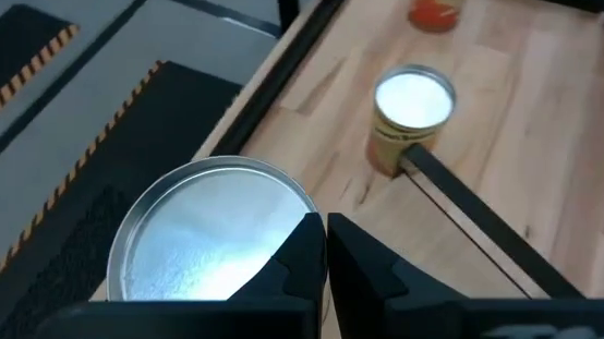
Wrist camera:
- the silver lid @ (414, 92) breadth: 6.5 centimeters
